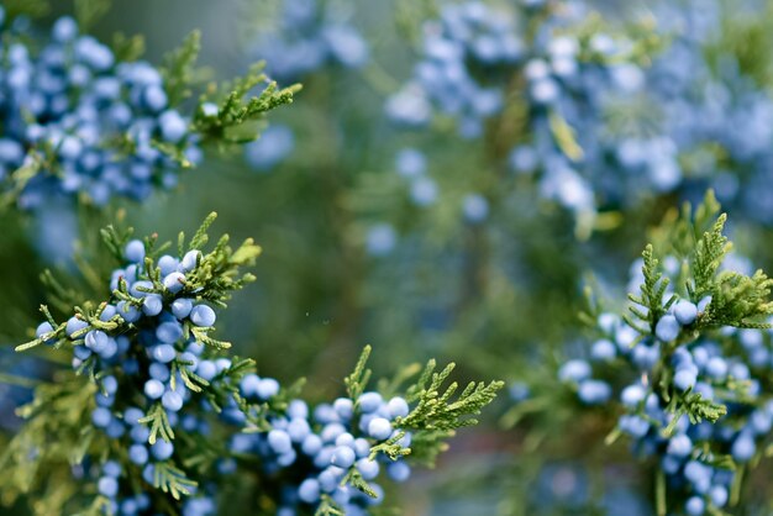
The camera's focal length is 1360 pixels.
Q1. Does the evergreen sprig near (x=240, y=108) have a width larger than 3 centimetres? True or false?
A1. False.

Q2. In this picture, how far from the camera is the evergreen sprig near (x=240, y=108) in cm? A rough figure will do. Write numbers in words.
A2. Thirty centimetres.

